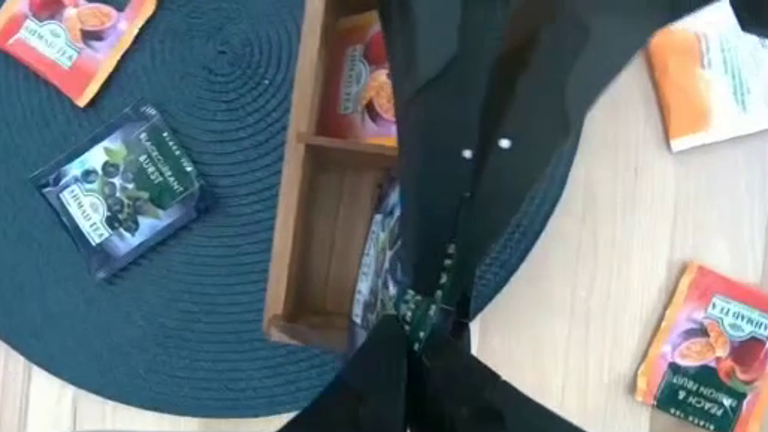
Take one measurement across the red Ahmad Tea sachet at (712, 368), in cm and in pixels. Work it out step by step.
Real size ≈ 7.5 cm
Opposite edges: (690, 421), (749, 285)
Size in pixels = √((749 - 690)² + (421 - 285)²) = 148 px
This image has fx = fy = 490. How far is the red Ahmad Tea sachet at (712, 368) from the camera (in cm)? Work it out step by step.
Distance from the camera = focal length × real size / size in pixels = 490 × 7.5 / 148 = 24.8 cm
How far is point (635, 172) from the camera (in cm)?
24.8
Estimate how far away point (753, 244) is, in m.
0.25
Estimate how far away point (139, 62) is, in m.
0.25
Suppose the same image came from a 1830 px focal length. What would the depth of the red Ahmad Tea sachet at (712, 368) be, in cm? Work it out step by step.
Distance from the camera = focal length × real size / size in pixels = 1830 × 7.5 / 148 = 92.7 cm
